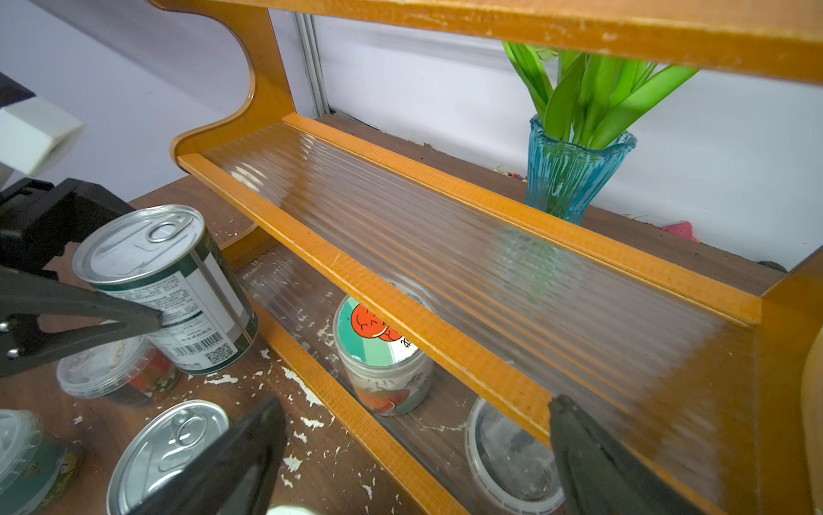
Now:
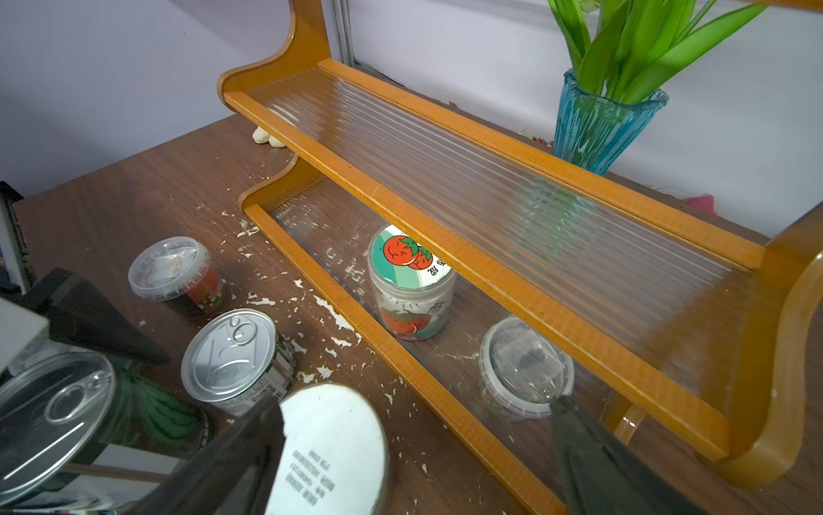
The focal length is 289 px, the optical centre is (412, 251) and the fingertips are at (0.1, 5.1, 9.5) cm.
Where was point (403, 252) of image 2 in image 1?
[373, 320]
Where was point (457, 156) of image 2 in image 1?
[427, 209]
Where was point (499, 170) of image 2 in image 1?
[472, 222]
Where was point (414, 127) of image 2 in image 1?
[381, 181]
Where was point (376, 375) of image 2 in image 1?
[352, 462]
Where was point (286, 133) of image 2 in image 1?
[242, 198]
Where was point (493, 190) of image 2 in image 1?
[465, 248]
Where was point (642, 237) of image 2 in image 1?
[627, 290]
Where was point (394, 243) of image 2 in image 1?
[363, 312]
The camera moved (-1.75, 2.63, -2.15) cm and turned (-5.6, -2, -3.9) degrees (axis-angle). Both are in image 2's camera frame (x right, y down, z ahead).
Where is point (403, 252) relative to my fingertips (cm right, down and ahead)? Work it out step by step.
In image 1: (373, 320)
Lens distortion: small, but non-square pixels can throw off triangulation
Depth ≈ 25.7 cm
Right of the camera = (x - centre x) * depth / focal length = (403 - 412) * 25.7 / 289 = -0.8 cm
Down from the camera = (y - centre y) * depth / focal length = (252 - 251) * 25.7 / 289 = 0.1 cm
From the fingertips = (right, down, depth) - fingertips = (-0.8, 0.1, 25.7) - (0.1, 5.1, 9.5) = (-0.9, -5.0, 16.2) cm
Would closing now pinch that exact spot? no
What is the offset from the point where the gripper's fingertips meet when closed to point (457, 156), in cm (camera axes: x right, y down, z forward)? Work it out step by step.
In image 1: (427, 209)
Lens distortion: small, but non-square pixels can throw off triangulation
Depth ≈ 25.8 cm
Right of the camera ≈ 4.0 cm
Down from the camera ≈ -7.9 cm
From the fingertips = (right, down, depth) - fingertips = (4.0, -7.9, 25.8) - (0.1, 5.1, 9.5) = (3.9, -13.0, 16.3) cm
Would closing now pinch that exact spot? no
